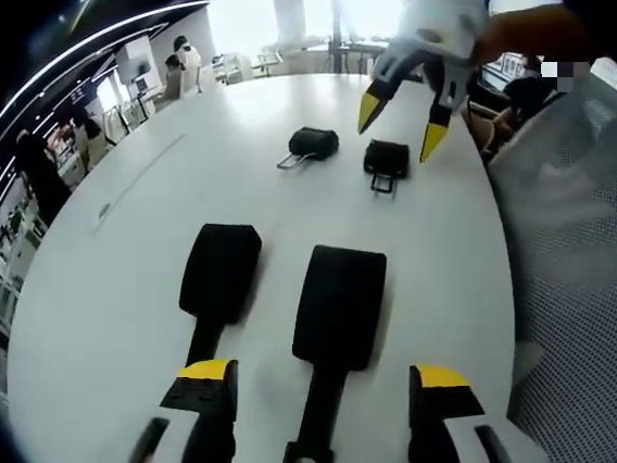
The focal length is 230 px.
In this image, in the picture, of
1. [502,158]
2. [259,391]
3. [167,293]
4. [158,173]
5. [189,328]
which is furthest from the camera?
[158,173]

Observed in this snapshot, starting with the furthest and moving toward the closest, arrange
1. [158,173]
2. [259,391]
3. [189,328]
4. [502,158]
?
[158,173] → [502,158] → [189,328] → [259,391]

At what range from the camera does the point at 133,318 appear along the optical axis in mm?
155

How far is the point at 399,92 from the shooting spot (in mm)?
449

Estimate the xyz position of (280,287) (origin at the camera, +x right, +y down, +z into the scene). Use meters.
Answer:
(-0.020, 0.040, 0.162)

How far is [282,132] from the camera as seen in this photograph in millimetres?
331

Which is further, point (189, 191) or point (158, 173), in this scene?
point (158, 173)

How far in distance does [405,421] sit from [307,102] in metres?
0.501

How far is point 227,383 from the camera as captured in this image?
0.240ft

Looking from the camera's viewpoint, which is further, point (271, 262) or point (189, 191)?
point (189, 191)

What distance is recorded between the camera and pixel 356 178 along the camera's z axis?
23.3 centimetres

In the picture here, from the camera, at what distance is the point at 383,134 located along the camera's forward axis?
29.9cm

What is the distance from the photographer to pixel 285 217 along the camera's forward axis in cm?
20.7

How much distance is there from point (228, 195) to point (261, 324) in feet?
0.499

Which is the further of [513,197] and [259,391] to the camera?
[513,197]

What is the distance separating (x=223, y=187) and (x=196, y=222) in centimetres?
5.5

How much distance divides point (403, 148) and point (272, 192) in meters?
0.150

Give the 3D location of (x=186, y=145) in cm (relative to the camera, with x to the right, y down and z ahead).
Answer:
(-23.3, -17.0, 37.4)

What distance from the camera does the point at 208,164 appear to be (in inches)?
11.77

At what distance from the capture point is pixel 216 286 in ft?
0.472

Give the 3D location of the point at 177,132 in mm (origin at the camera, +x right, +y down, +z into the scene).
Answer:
(-313, -245, 450)

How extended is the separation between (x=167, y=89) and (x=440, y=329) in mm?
3089

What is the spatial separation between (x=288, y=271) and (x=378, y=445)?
0.137m
